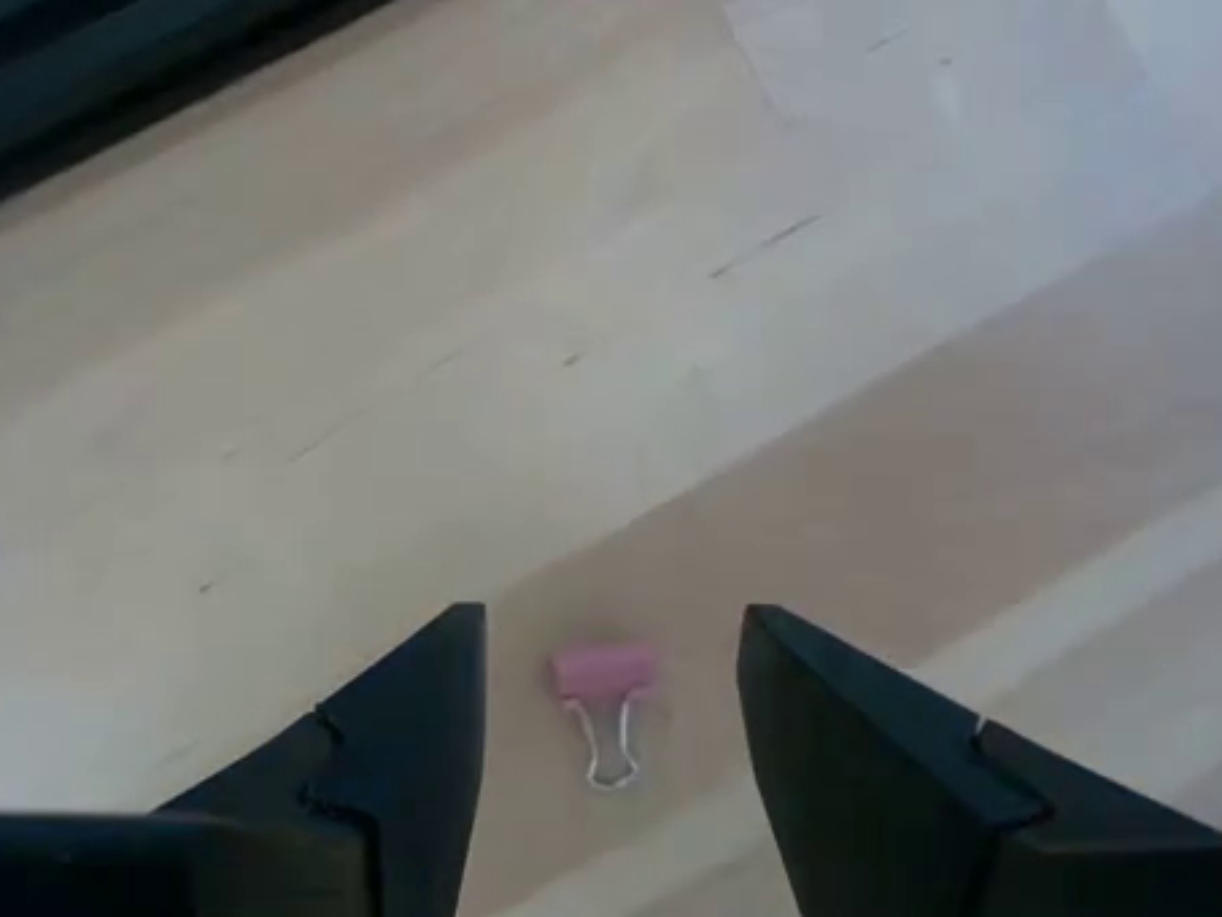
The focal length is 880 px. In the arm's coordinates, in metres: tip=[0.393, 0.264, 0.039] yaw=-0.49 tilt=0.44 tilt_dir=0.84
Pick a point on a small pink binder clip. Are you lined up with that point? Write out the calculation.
Small pink binder clip: at (605, 672)
Where the gripper would land: (542, 623)
Offset right in the image: about 0.011 m
Offset up in the image: about -0.009 m
Image right, in the arm's axes = (cos(yaw), sin(yaw)) = (cos(-0.49), sin(-0.49)) = (0.882, -0.471)
Image up, in the arm's axes = (-sin(yaw), cos(yaw)) = (0.471, 0.882)
Move = offset right * image right + offset up * image up = 0.011 * (0.882, -0.471) + (-0.009) * (0.471, 0.882) = (0.005, -0.013) m
New position = tip + move = (0.393, 0.264) + (0.005, -0.013) = (0.398, 0.251) m
Distance to move = sqrt(0.005^2 + (-0.013)^2) = 0.014 m
Lined up (within 0.02 m)? 0.014 < 0.02, so yes
